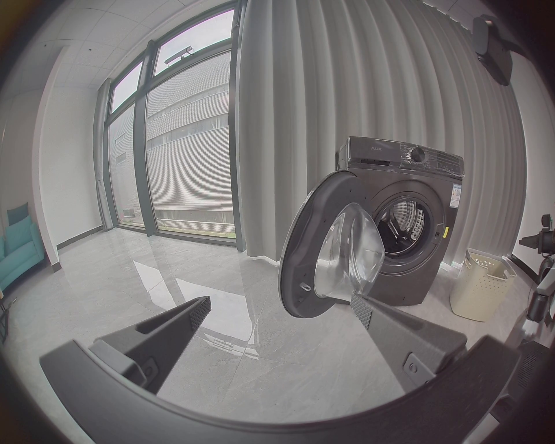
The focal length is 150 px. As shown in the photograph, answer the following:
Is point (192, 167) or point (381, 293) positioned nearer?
point (381, 293)

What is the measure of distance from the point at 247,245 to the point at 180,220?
1.078 m

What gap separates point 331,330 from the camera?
59.7cm

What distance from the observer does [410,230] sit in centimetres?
75.3

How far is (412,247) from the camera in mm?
596

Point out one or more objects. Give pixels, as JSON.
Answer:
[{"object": "teal chair", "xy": [21, 237]}]

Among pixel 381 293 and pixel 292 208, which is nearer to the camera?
pixel 381 293

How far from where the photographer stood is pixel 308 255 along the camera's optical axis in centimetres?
29.4

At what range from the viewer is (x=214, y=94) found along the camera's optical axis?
1.080 meters

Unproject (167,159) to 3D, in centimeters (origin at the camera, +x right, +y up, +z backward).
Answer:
(-127.0, 72.1, -142.9)

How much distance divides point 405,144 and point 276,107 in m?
0.766

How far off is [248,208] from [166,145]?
1348 millimetres

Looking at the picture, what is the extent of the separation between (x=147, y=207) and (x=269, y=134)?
188.1 centimetres

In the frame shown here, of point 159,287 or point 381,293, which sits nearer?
point 381,293

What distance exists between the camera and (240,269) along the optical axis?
1100 mm

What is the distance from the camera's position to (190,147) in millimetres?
1322

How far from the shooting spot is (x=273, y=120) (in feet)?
2.769

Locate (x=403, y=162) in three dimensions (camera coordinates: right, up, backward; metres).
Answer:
(0.485, 0.228, -0.450)
